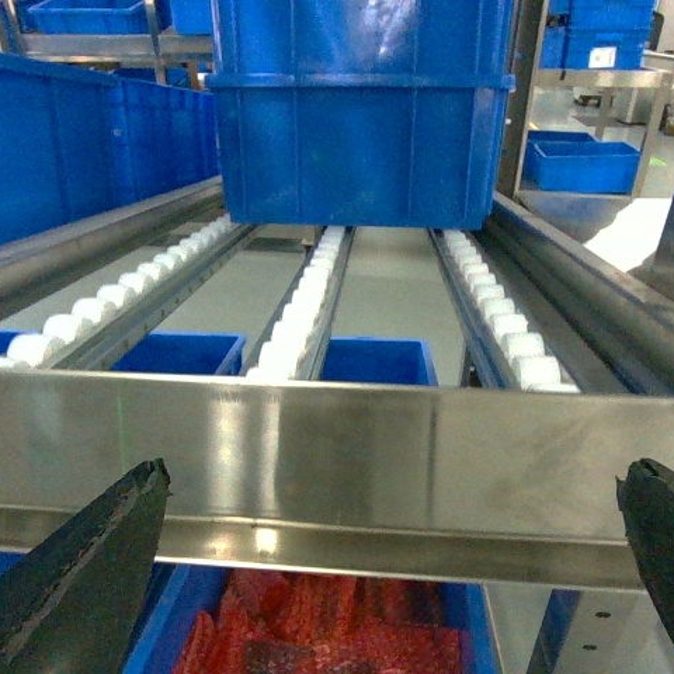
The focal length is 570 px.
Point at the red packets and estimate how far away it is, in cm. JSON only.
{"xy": [315, 632], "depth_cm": 66.0}
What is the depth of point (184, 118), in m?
0.893
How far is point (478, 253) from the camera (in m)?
0.583
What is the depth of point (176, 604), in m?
0.613
